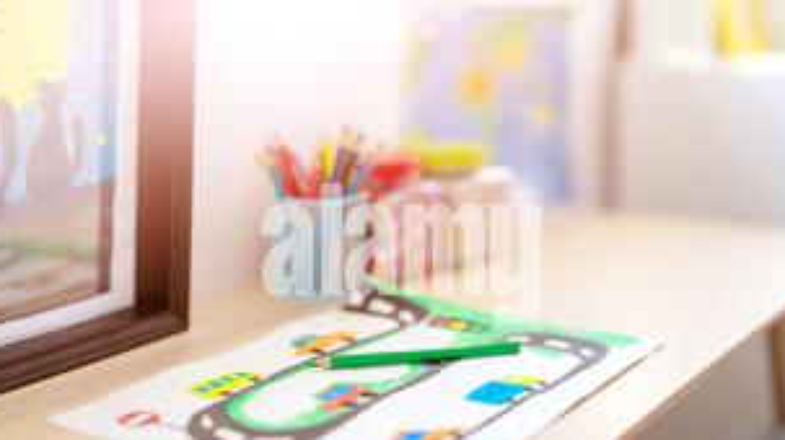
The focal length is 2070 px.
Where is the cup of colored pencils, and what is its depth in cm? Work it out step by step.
Position in the image: (325, 205)
Edge pixels: (319, 298), (332, 138)
Size in the image = √((332 - 319)² + (298 - 138)²) = 161 px
Real size ≈ 14.5 cm
Distance = focal length · real size / size in the image = 2070 · 14.5 / 161 = 186.4 cm
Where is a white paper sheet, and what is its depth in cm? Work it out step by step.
Position in the image: (361, 407)
Edge pixels: (60, 423), (656, 345)
Size in the image = √((656 - 60)² + (423 - 345)²) = 601 px
Real size ≈ 45.4 cm
Distance = focal length · real size / size in the image = 2070 · 45.4 / 601 = 156.4 cm
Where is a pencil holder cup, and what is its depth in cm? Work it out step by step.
Position in the image: (317, 247)
Edge pixels: (278, 296), (358, 198)
Size in the image = √((358 - 278)² + (296 - 198)²) = 127 px
Real size ≈ 11.4 cm
Distance = focal length · real size / size in the image = 2070 · 11.4 / 127 = 185.8 cm
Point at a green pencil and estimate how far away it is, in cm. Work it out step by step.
Position in the image: (418, 355)
Edge pixels: (317, 366), (522, 348)
Size in the image = √((522 - 317)² + (366 - 348)²) = 206 px
Real size ≈ 16.6 cm
Distance = focal length · real size / size in the image = 2070 · 16.6 / 206 = 166.8 cm
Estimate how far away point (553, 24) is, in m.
2.454
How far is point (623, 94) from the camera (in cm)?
256.6
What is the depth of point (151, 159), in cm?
172.1
